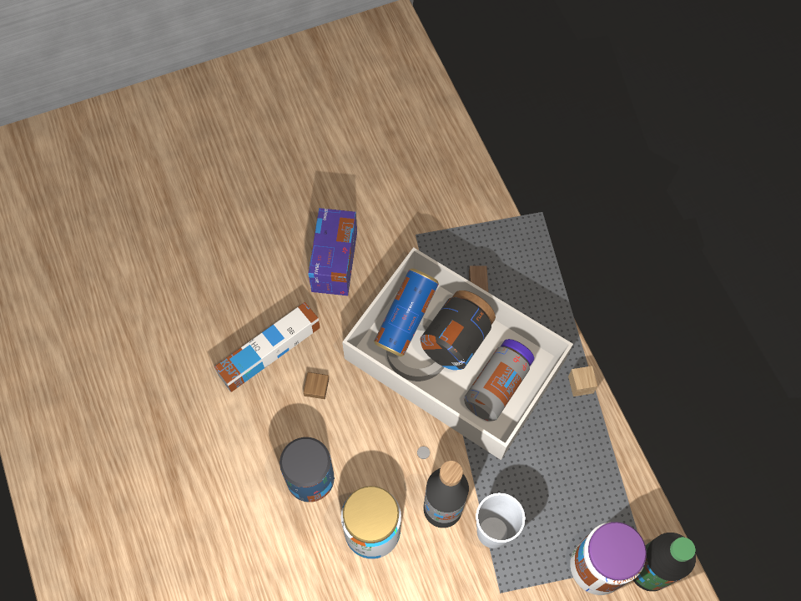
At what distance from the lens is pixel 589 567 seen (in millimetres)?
1347

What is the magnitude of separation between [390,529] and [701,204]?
141.1 cm

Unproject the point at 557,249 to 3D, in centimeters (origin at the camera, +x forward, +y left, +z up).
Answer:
(236.4, -37.9, 12.2)

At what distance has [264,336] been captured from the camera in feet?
5.142

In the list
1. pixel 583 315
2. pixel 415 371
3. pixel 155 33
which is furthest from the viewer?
pixel 583 315

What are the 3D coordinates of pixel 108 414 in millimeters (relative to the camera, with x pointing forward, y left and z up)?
(1559, 465, -181)

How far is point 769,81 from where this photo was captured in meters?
2.568

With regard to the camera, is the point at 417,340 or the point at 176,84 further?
the point at 176,84

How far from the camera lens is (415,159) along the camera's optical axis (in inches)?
69.02

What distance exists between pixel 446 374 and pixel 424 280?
16.6 centimetres

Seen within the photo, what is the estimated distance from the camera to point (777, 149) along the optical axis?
2.484m

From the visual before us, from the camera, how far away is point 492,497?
1.407 meters

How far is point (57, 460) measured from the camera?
152.9 cm

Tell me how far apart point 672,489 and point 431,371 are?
84.1cm

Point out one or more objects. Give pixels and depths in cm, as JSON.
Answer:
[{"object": "jar", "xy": [371, 522], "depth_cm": 136.5}, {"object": "can", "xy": [307, 469], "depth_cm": 141.5}]

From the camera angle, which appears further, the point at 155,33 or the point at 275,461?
the point at 155,33

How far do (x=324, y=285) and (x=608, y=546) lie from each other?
61.1cm

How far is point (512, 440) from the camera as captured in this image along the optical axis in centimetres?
151.4
